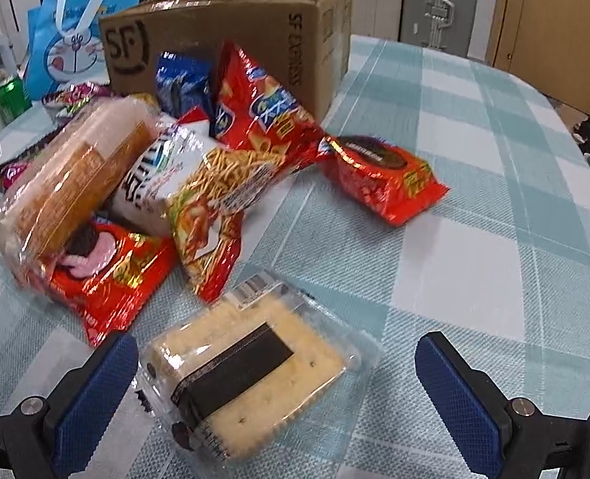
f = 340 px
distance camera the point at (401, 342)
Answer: 14.4 cm
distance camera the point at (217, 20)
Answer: 19.4 cm
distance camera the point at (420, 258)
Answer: 17.6 cm
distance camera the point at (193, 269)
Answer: 14.6 cm
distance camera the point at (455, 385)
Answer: 8.0 cm
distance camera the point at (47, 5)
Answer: 42.0 cm
